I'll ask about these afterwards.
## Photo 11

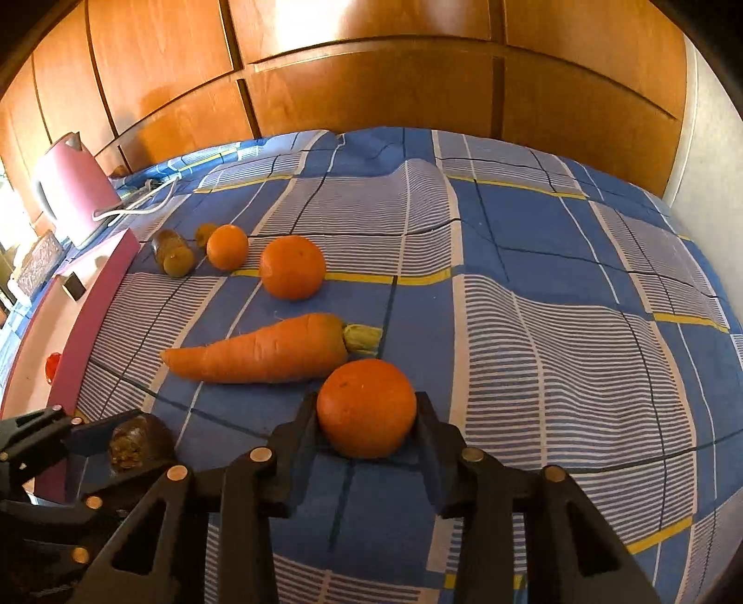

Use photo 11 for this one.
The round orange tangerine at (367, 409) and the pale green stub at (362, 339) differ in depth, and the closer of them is the round orange tangerine.
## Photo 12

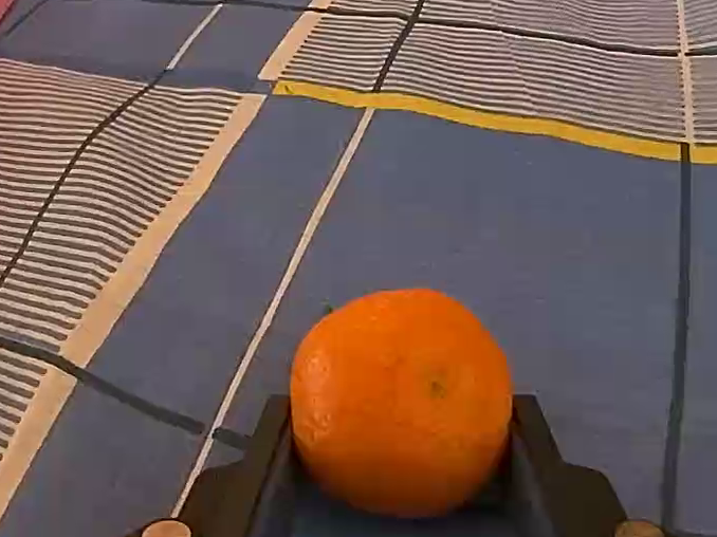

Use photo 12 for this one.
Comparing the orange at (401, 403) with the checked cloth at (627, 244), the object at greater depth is the checked cloth.
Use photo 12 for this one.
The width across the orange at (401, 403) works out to 3.8 cm.
